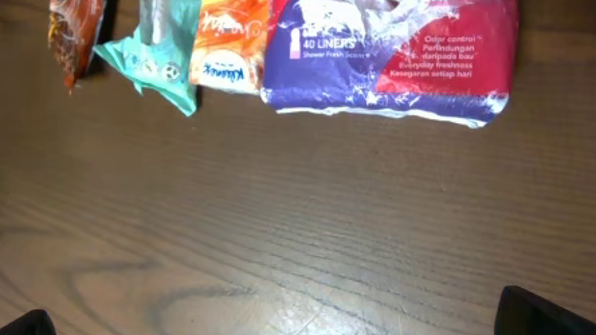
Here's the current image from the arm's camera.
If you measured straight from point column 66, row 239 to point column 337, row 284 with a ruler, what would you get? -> 24.2 centimeters
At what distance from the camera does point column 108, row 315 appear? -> 35.3 centimeters
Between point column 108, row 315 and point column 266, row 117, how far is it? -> 21.7 centimeters
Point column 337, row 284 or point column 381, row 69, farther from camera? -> Point column 337, row 284
